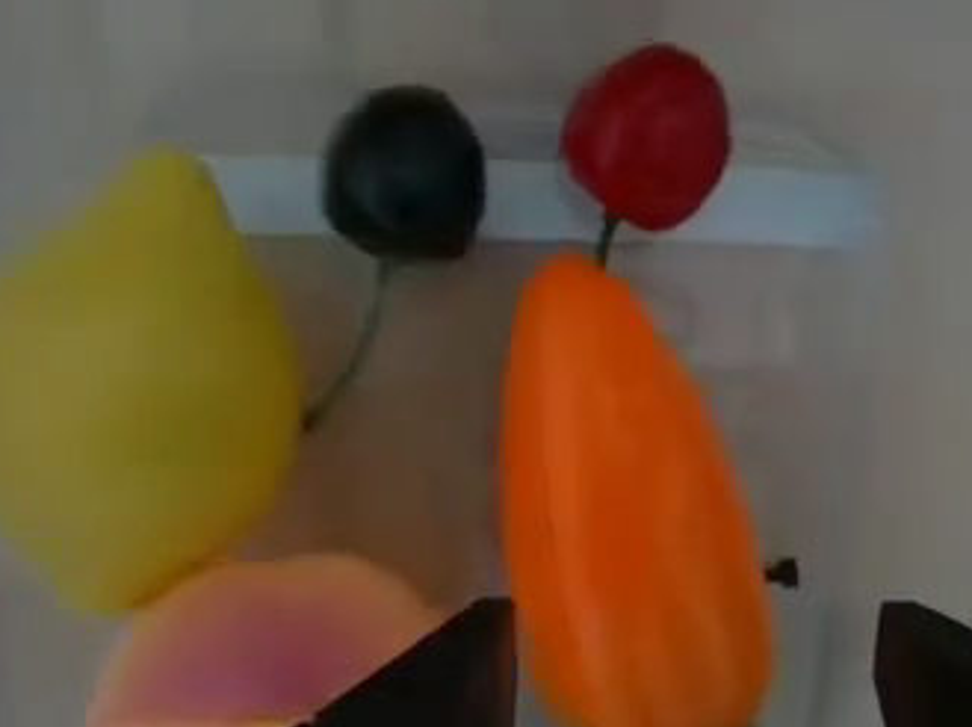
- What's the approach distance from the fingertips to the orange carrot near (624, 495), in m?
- 0.013 meters from the fingertips.
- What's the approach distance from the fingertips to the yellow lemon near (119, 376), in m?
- 0.012 meters from the fingertips.
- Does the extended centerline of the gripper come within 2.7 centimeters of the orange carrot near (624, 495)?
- Yes.
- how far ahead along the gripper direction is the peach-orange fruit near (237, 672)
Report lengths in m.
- That'd be 0.007 meters.
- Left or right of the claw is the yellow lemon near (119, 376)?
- Left, judging by the image.
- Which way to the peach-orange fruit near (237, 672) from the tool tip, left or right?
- Left, as far as I can tell.
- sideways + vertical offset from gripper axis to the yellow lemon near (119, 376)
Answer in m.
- It's 0.068 meters to the left and 0.030 meters up.
